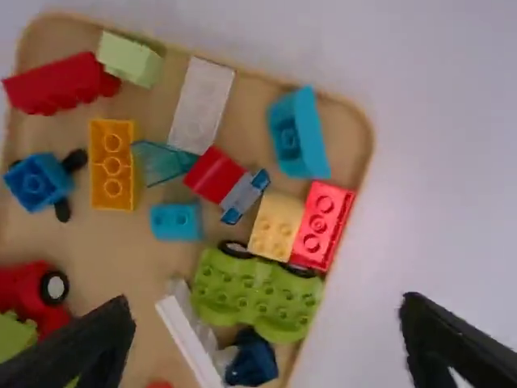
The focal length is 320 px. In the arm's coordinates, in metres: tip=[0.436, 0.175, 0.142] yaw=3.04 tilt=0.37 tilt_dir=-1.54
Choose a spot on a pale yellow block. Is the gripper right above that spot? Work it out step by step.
Pale yellow block: at (276, 227)
Going straight down, the gripper lands at: (276, 225)
Gap right in the picture ≈ 0.000 m
Gap up in the picture ≈ -0.002 m
Picture right, in the arm's axes = (cos(yaw), sin(yaw)) = (cos(3.04), sin(3.04)) = (-0.995, 0.101)
Picture up, in the arm's axes = (-sin(yaw), cos(yaw)) = (-0.101, -0.995)
Move = gap right · picture right + gap up · picture up = 0.000 · (-0.995, 0.101) + (-0.002) · (-0.101, -0.995) = (0.000, 0.002) m
Target = tip + move = (0.436, 0.175) + (0.000, 0.002) = (0.436, 0.177) m
Length of the move = √(0.000² + 0.002²) = 0.002 m
Lined up (within 0.02 m)? 0.002 < 0.02, so yes
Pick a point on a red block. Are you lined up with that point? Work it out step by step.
Red block: at (322, 225)
Going straight down, the gripper lands at: (276, 225)
Gap right in the picture ≈ 0.035 m
Gap up in the picture ≈ -0.001 m
Picture right, in the arm's axes = (cos(yaw), sin(yaw)) = (cos(3.04), sin(3.04)) = (-0.995, 0.101)
Picture up, in the arm's axes = (-sin(yaw), cos(yaw)) = (-0.101, -0.995)
Move = gap right · picture right + gap up · picture up = 0.035 · (-0.995, 0.101) + (-0.001) · (-0.101, -0.995) = (-0.035, 0.005) m
Target = tip + move = (0.436, 0.175) + (-0.035, 0.005) = (0.401, 0.180) m
Length of the move = √((-0.035)² + 0.005²) = 0.035 m
Lined up (within 0.02 m)? 0.035 ≥ 0.02, so no
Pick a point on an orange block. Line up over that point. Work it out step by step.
Orange block: at (111, 166)
Going straight down, the gripper lands at: (276, 225)
Gap right in the picture ≈ -0.120 m
Gap up in the picture ≈ 0.045 m
Picture right, in the arm's axes = (cos(yaw), sin(yaw)) = (cos(3.04), sin(3.04)) = (-0.995, 0.101)
Picture up, in the arm's axes = (-sin(yaw), cos(yaw)) = (-0.101, -0.995)
Move = gap right · picture right + gap up · picture up = -0.120 · (-0.995, 0.101) + 0.045 · (-0.101, -0.995) = (0.115, -0.057) m
Target = tip + move = (0.436, 0.175) + (0.115, -0.057) = (0.551, 0.118) m
Length of the move = √(0.115² + (-0.057)²) = 0.128 m
Lined up already (within 0.02 m)? 0.128 ≥ 0.02, so no
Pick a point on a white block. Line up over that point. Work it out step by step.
White block: at (200, 106)
Going straight down, the gripper lands at: (276, 225)
Gap right in the picture ≈ -0.054 m
Gap up in the picture ≈ 0.088 m
Picture right, in the arm's axes = (cos(yaw), sin(yaw)) = (cos(3.04), sin(3.04)) = (-0.995, 0.101)
Picture up, in the arm's axes = (-sin(yaw), cos(yaw)) = (-0.101, -0.995)
Move = gap right · picture right + gap up · picture up = -0.054 · (-0.995, 0.101) + 0.088 · (-0.101, -0.995) = (0.045, -0.093) m
Target = tip + move = (0.436, 0.175) + (0.045, -0.093) = (0.481, 0.082) m
Length of the move = √(0.045² + (-0.093)²) = 0.103 m
Lined up already (within 0.02 m)? 0.103 ≥ 0.02, so no
